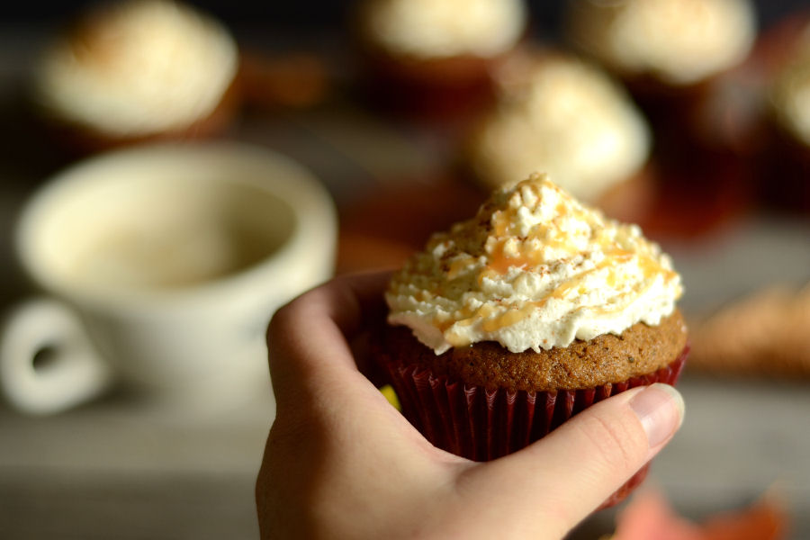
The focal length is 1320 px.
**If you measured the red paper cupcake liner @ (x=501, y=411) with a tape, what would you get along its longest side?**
6.3 centimetres

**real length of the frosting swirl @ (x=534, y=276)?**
6.4 centimetres

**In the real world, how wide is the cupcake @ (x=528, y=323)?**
6.8 centimetres

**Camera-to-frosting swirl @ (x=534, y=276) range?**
29.1 centimetres

